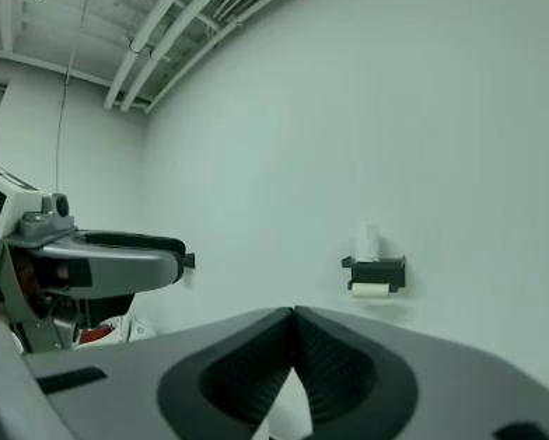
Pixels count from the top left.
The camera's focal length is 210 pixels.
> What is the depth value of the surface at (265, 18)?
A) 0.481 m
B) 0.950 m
B
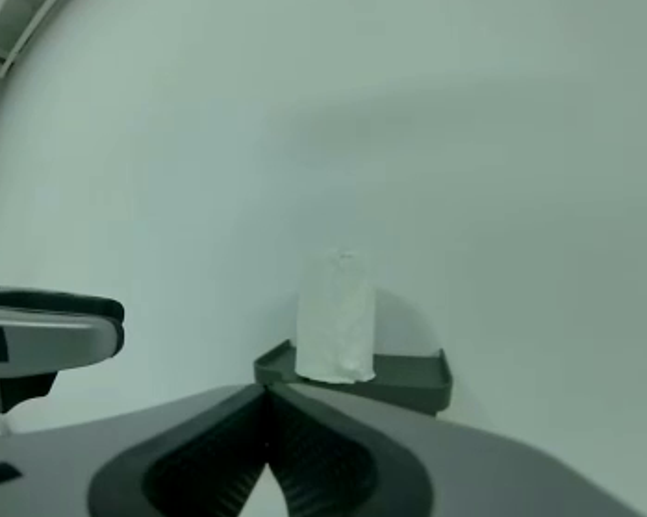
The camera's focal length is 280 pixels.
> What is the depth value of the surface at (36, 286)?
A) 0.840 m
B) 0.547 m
B
